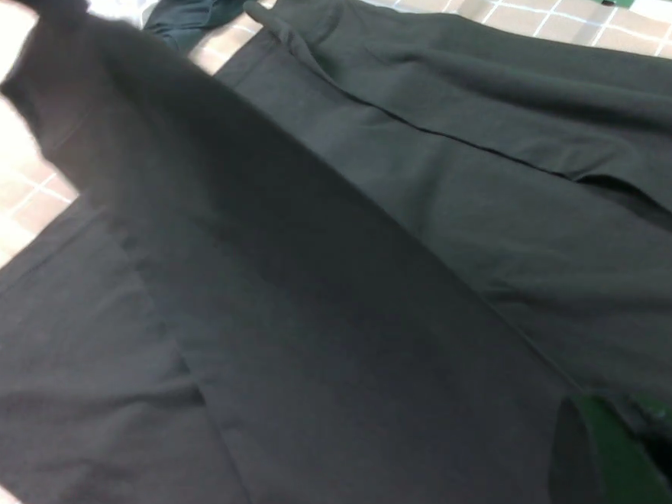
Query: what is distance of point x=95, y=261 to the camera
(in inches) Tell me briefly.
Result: The camera is 20 inches from point x=95, y=261.
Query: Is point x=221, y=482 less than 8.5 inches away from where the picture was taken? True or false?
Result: False.
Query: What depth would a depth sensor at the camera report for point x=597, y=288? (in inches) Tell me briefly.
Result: I'd estimate 17 inches.
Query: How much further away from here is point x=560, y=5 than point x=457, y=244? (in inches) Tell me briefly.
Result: Roughly 5 inches.
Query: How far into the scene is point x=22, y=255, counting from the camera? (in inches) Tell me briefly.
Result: The camera is 20 inches from point x=22, y=255.
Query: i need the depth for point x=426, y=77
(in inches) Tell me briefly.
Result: I'd say 22 inches.
